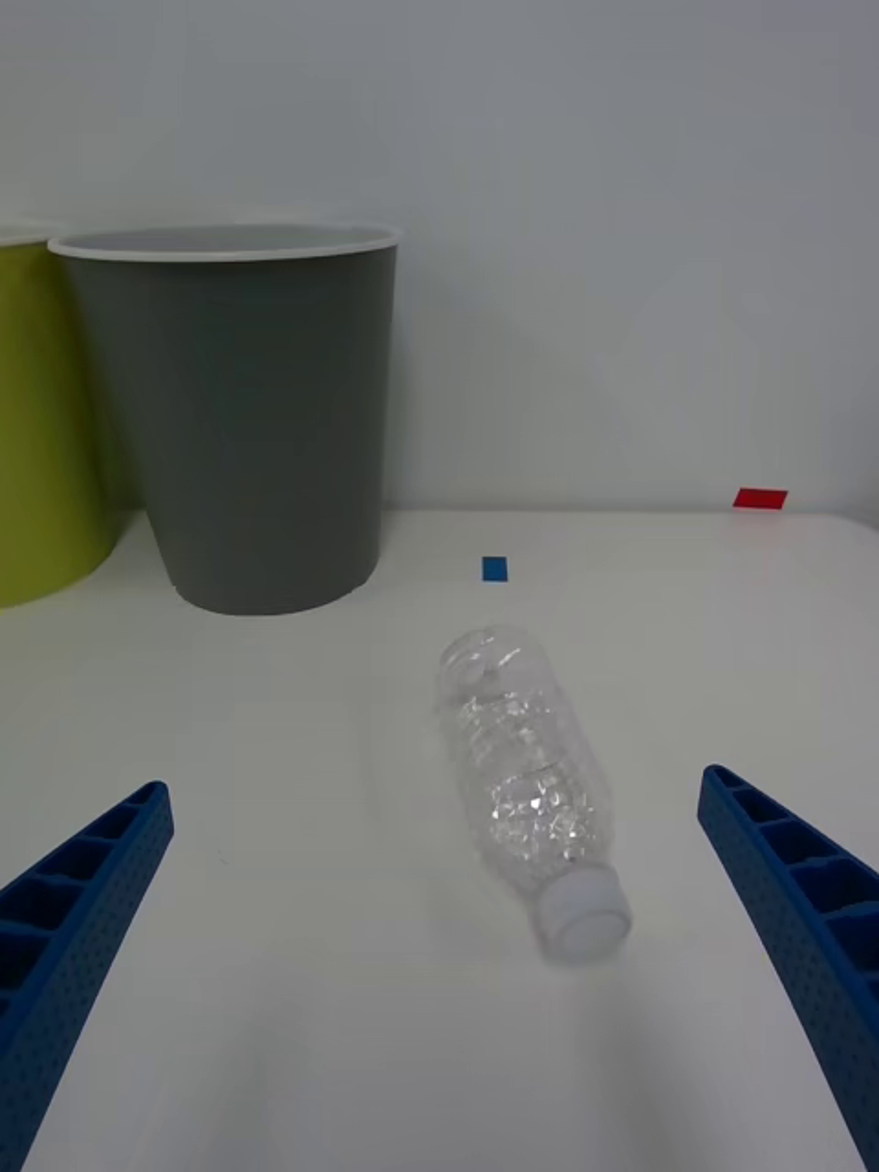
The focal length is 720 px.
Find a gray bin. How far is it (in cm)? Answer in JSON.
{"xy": [248, 405], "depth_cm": 40.5}
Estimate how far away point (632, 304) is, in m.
0.553
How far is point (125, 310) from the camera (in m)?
0.371
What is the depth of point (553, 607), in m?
0.506
